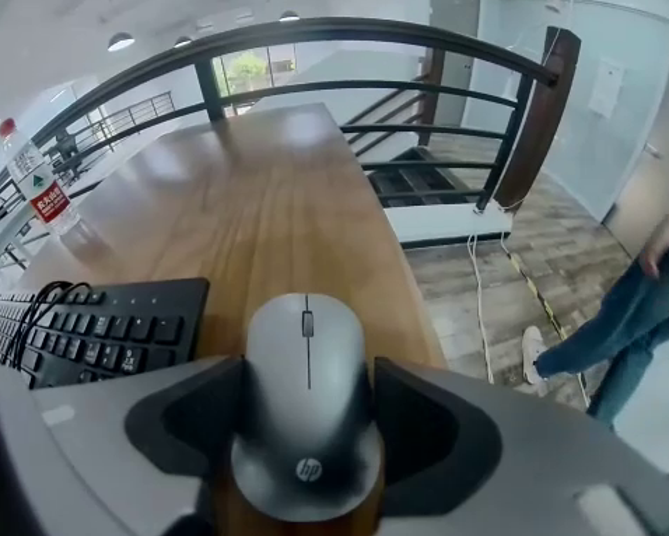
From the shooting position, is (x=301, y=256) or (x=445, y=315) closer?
(x=301, y=256)

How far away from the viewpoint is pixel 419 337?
0.398 feet

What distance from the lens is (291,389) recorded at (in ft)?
0.255

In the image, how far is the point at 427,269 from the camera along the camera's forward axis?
1.073 metres

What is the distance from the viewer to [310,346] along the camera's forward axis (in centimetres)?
8.4

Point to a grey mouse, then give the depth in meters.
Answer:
(305, 396), 0.077 meters

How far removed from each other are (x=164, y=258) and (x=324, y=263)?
0.494ft

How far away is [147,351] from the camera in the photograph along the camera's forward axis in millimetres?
82

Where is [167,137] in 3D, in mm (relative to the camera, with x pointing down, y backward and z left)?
(-419, -488, 530)

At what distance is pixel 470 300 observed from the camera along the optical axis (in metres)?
0.948

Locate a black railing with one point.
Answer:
[324,30]

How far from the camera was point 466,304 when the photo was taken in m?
0.938

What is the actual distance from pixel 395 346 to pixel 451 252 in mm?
1202

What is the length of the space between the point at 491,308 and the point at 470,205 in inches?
29.05

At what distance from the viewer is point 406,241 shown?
1104 mm

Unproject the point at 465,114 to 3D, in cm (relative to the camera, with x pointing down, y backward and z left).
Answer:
(-234.6, -261.2, -210.8)

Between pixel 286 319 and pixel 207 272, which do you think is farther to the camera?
pixel 207 272

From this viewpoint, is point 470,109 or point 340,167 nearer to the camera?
point 340,167

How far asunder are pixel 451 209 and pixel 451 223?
5.85 inches
